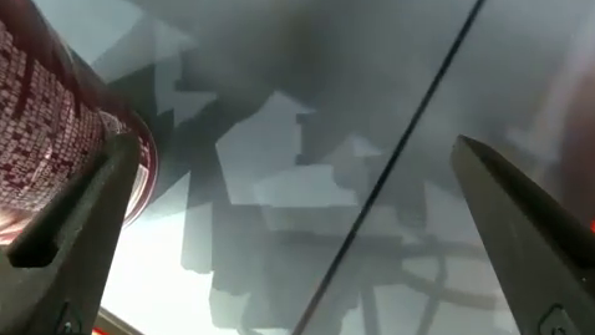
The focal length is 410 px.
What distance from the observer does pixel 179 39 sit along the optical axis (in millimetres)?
200

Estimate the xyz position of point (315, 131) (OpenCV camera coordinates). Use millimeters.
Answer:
(9, -17, 196)

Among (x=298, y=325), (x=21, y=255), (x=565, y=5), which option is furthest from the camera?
(x=565, y=5)

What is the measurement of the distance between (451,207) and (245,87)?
0.11 m

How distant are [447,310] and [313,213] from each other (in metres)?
0.07

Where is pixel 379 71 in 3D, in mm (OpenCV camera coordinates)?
(41, -48, 206)

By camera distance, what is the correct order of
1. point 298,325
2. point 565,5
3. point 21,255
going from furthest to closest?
point 565,5 > point 298,325 > point 21,255

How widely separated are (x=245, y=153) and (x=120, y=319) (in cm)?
9.0

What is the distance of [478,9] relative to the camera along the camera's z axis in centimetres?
22.1

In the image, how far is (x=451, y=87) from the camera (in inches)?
8.21

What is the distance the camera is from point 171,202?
0.595 ft

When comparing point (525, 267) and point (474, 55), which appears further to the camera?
point (474, 55)

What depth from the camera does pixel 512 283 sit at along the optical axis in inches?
3.84

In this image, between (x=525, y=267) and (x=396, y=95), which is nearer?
(x=525, y=267)

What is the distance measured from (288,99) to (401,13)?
0.254 feet

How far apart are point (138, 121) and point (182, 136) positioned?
0.03m

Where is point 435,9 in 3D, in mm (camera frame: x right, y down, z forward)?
(73, -84, 218)

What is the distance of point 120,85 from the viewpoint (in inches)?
7.56

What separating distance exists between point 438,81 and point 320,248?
0.10 meters

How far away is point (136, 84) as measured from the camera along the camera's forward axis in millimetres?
193

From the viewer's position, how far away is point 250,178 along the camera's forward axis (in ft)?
0.61

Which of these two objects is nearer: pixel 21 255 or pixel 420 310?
pixel 21 255

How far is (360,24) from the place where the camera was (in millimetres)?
211
